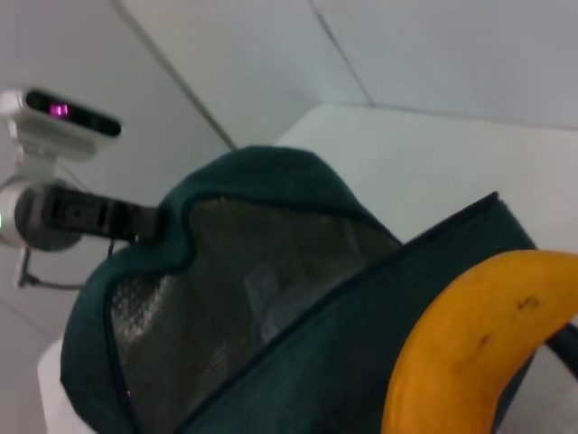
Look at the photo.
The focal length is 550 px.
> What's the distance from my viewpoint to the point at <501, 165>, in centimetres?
55.1
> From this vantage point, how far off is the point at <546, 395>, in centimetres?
35.8
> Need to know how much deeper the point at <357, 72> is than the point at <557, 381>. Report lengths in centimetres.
30.9
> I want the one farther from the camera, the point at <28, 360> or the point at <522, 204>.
point at <28, 360>
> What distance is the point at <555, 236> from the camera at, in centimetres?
44.2
